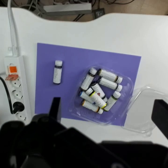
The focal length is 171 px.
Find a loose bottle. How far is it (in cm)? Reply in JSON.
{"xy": [57, 72], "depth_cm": 53.9}
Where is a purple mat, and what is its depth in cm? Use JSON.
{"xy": [47, 93], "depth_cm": 59.2}
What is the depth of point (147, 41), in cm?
51.3
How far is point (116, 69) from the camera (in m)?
0.55
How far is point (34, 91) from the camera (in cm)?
59.5
